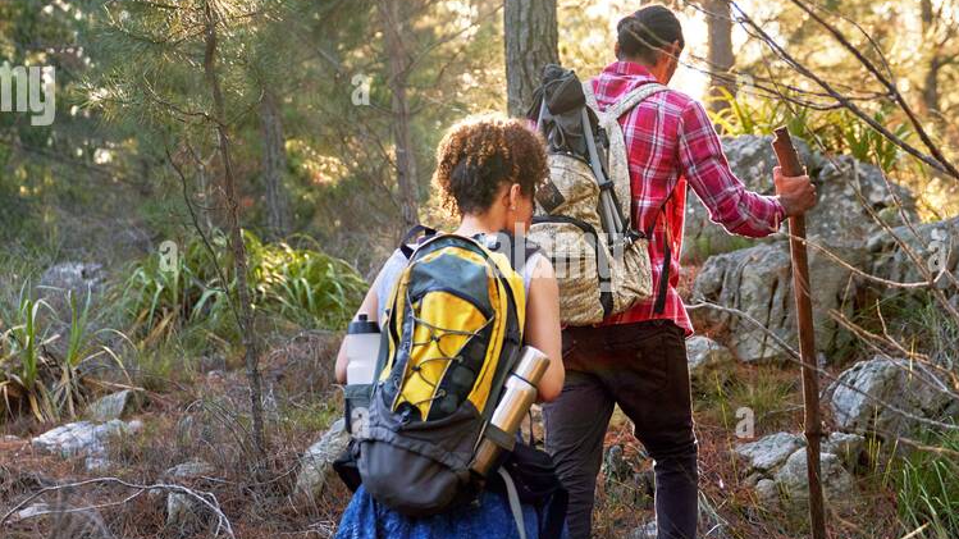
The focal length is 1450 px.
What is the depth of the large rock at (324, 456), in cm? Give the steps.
Opposite edges: (341, 419), (298, 501)
Actual span ≈ 36.6 cm
Span in pixels = √((341 − 298)² + (501 − 419)²) = 93 px
Distance from the camera = focal length × actual span / span in pixels = 1450 × 36.6 / 93 = 570.6 cm
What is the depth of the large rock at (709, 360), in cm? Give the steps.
Opposite edges: (704, 336), (704, 391)
Actual span ≈ 23.6 cm
Span in pixels = 391 − 336 = 55 px
Distance from the camera = focal length × actual span / span in pixels = 1450 × 23.6 / 55 = 622.2 cm
